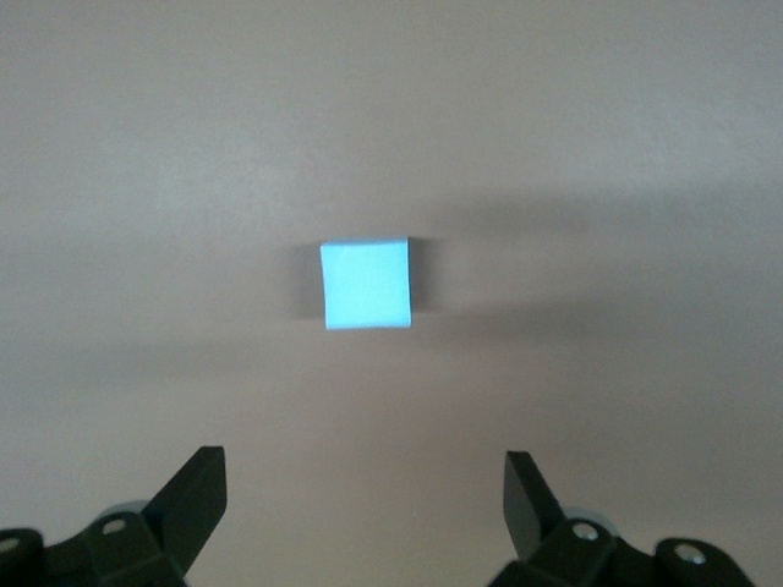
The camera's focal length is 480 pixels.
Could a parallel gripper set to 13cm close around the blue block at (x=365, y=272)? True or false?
true

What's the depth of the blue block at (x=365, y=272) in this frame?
I'd say 324mm.

